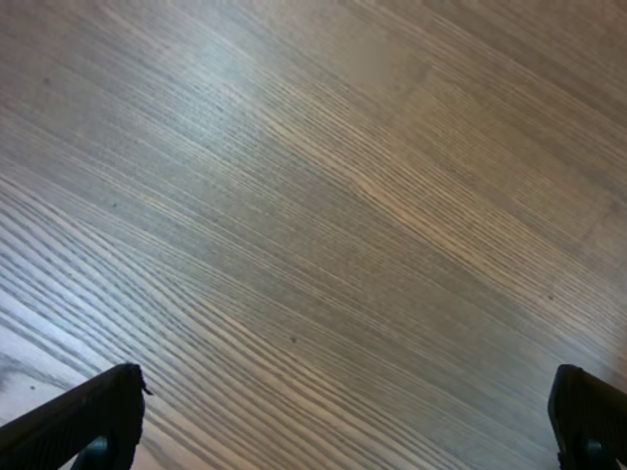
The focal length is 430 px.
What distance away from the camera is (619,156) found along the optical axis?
0.28m

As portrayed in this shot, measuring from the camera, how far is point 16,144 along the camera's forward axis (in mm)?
298

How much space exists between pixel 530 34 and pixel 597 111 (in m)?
0.07

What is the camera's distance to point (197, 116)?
0.29 meters

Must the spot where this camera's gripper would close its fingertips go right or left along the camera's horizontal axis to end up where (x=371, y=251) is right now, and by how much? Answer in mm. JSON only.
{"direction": "right", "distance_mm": 34}

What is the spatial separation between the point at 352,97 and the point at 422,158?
0.06m

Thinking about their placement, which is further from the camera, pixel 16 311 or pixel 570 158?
pixel 16 311

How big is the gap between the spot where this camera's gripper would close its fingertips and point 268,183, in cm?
21.3

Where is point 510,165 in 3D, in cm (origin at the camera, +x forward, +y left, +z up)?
(28.6, -13.8, 4.9)

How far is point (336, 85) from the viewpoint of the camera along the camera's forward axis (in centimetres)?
28.6

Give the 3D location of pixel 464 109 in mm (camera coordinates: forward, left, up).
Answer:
(284, -104, 87)

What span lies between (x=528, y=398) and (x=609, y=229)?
5.40 inches

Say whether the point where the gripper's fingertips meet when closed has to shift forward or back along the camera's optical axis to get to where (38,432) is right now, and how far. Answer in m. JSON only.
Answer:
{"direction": "back", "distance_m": 0.027}

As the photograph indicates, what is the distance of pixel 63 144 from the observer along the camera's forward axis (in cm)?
29.7

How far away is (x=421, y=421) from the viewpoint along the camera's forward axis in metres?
0.30

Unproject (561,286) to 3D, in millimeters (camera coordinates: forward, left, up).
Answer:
(291, -179, -37)

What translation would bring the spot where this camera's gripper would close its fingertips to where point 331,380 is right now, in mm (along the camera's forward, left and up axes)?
(208, -6, -70)

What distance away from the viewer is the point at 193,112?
0.29 metres

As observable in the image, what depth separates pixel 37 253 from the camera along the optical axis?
303mm

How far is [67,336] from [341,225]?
206mm

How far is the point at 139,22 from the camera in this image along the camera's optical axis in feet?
0.94

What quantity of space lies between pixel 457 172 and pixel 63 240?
0.27m

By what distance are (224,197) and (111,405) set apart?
0.22 metres
